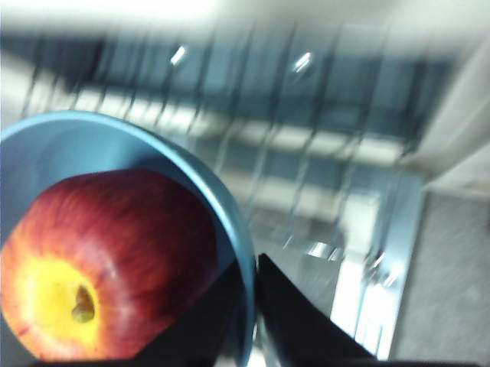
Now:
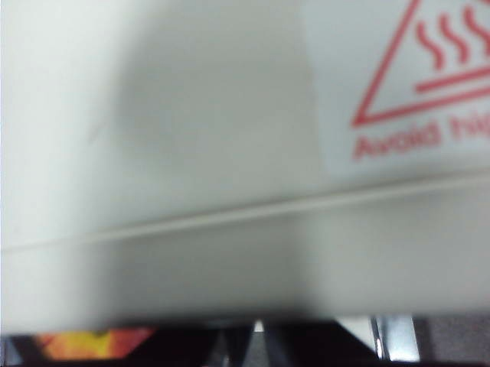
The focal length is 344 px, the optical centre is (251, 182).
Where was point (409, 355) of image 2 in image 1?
[395, 263]
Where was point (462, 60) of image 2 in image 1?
out of view
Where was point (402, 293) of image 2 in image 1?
out of view
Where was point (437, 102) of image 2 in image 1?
out of view
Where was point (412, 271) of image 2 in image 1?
out of view
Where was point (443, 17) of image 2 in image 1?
out of view
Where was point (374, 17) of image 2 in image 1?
out of view
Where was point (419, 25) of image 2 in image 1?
out of view
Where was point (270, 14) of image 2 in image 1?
out of view
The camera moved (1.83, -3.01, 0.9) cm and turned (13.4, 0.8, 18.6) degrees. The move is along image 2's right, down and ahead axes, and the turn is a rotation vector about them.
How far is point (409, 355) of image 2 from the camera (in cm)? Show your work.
In image 1: (395, 263)
Lens distortion: small
With the camera's turn undone = (395, 263) rotated by (-13.4, -0.8, -18.6) degrees = (432, 297)
Parallax in y = 297 - 355 = -58 px
Pixels from centre = 297 - 182 = 115 px
Depth = (focal length · move down - pixels from centre · move ahead) / parallax = (344 · (-3.01) - 115 · 0.9) / (-58) = (-1035.44 - 103.5) / (-58) = -1138.94 / (-58) = 19.6 cm
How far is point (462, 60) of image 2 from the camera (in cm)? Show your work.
In image 1: out of view, so can't triangulate
Depth by eye ≈ 6.7 cm
